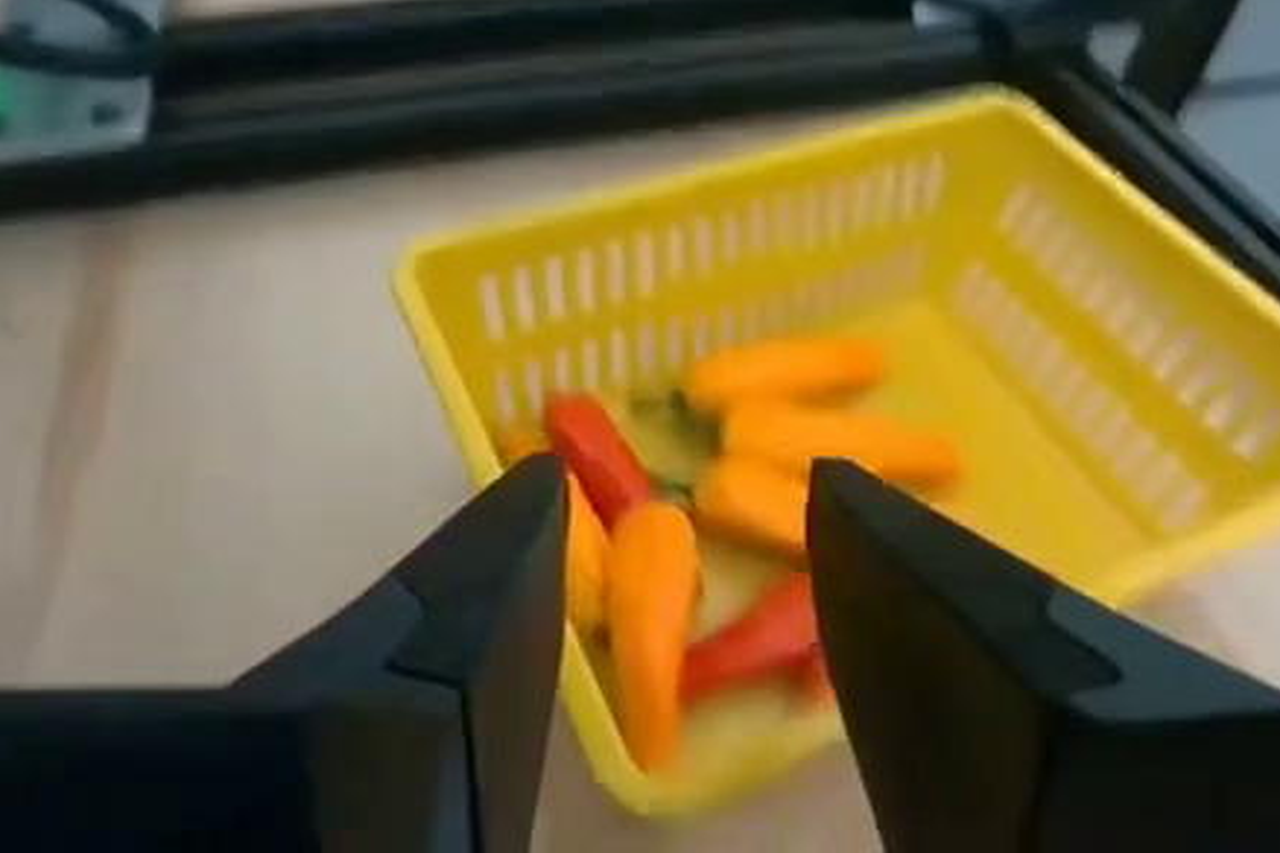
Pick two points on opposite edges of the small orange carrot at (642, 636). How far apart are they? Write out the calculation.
True size ~ 1.3 cm
Edge pixels: (612, 636), (685, 636)
Size in pixels = 685 - 612 = 73 px
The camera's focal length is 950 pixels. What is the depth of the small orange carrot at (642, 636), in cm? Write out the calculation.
Depth = focal length * true size / size in pixels = 950 * 1.3 / 73 = 16.9 cm
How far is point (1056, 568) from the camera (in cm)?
20.1
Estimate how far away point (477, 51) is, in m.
0.317
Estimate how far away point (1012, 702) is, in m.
0.063
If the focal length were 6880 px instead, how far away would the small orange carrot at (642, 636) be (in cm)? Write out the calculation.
Depth = focal length * true size / size in pixels = 6880 * 1.3 / 73 = 122.5 cm
